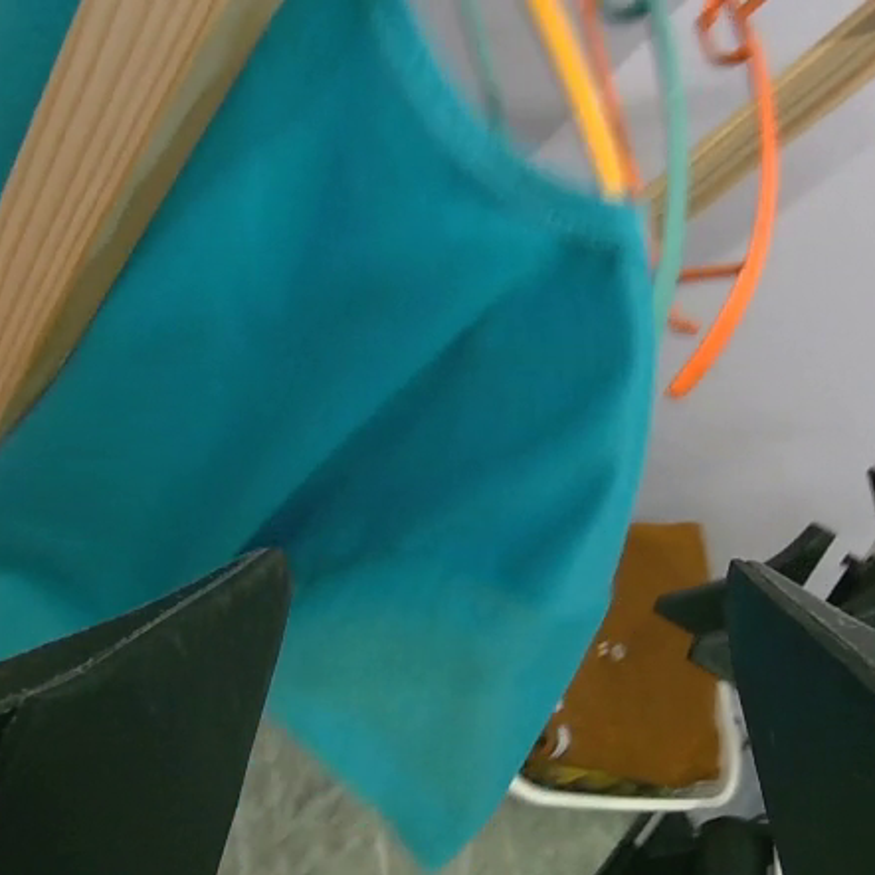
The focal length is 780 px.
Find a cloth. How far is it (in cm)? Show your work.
Position in the image: (367, 357)
Edges: (103, 306), (589, 636)
Size in the image = √((589 - 103)² + (636 - 306)²) = 587 px
Real size ≈ 21.9 cm
Depth = focal length · real size / size in the image = 780 · 21.9 / 587 = 29.1 cm
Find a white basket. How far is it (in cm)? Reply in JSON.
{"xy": [713, 792], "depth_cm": 75.4}
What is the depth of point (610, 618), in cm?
73.6
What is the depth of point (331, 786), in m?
0.580
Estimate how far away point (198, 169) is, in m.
0.246
